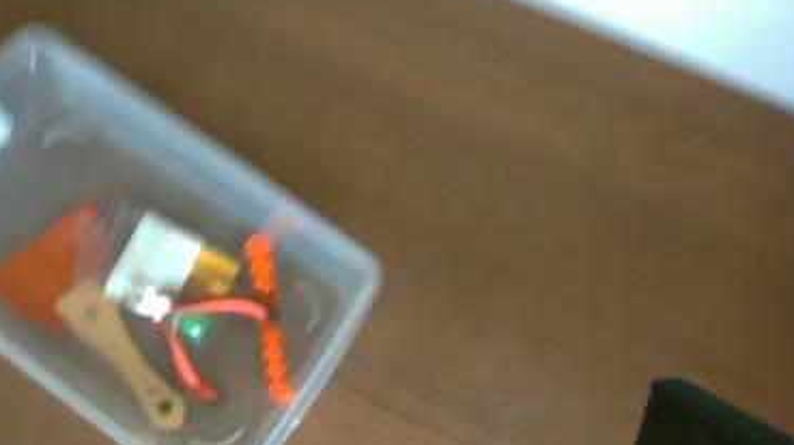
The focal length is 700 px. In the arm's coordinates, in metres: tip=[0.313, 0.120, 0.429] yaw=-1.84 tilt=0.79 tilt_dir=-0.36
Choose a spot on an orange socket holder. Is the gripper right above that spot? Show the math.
Orange socket holder: at (257, 246)
Where the gripper would land: (241, 414)
Gap right in the picture ≈ 0.008 m
Gap up in the picture ≈ 0.122 m
Picture right, in the arm's axes = (cos(yaw), sin(yaw)) = (cos(-1.84), sin(-1.84)) = (-0.266, -0.964)
Picture up, in the arm's axes = (-sin(yaw), cos(yaw)) = (0.964, -0.266)
Move = gap right × picture right + gap up × picture up = 0.008 × (-0.266, -0.964) + 0.122 × (0.964, -0.266) = (0.115, -0.040) m
New position = tip + move = (0.313, 0.120) + (0.115, -0.040) = (0.428, 0.080) m
Distance to move = √(0.115² + (-0.040)²) = 0.122 m
Lined up (within 0.02 m)? 0.122 ≥ 0.02, so no
